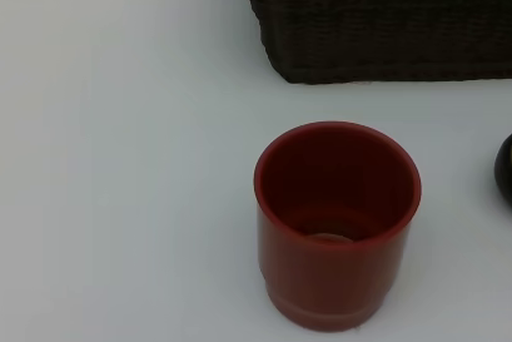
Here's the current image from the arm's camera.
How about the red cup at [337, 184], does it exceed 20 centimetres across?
No.
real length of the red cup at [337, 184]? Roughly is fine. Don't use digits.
Eleven centimetres.
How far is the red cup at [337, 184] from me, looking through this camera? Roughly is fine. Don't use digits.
Forty-two centimetres.
